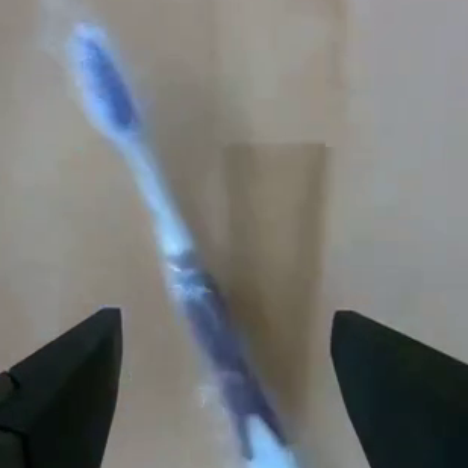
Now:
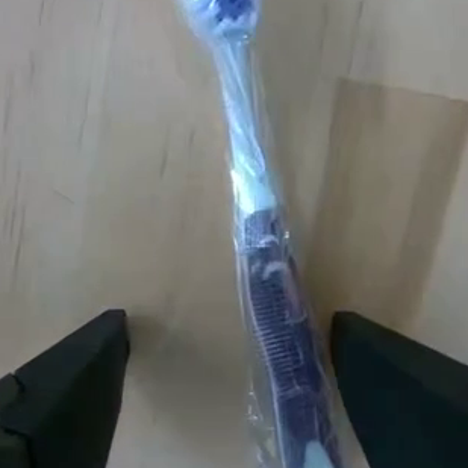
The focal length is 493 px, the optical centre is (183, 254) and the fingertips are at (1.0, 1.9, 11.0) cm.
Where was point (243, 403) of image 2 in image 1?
[193, 393]
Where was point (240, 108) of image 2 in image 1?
[151, 187]
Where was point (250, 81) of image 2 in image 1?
[154, 168]
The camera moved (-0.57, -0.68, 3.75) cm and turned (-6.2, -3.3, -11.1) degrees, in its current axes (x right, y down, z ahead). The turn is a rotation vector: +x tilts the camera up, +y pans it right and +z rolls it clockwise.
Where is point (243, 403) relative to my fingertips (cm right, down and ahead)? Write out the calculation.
Same point in image 1: (193, 393)
Lens distortion: small
Corrected for the turn = (193, 393) rotated by (6.2, 3.3, 11.1) degrees = (199, 339)
Shift in y = 339 - 403 = -64 px
Pixels from centre = 339 - 254 = 85 px
Depth = (focal length × move down - pixels from centre × move ahead) / shift = (493 × (-0.68) - 85 × 3.75) / (-64) = (-335.24 - 318.75) / (-64) = -653.99 / (-64) = 10.2 cm
Right of the camera = (x - centre x) × depth / focal length = (243 - 183) × 10.2 / 493 = 1.2 cm
Down from the camera = (y - centre y) × depth / focal length = (403 - 254) × 10.2 / 493 = 3.1 cm
From the fingertips = (right, down, depth) - fingertips = (1.2, 3.1, 10.2) - (1.0, 1.9, 11.0) = (0.2, 1.2, -0.8) cm
If I closed now, would that point be between the fingertips? yes
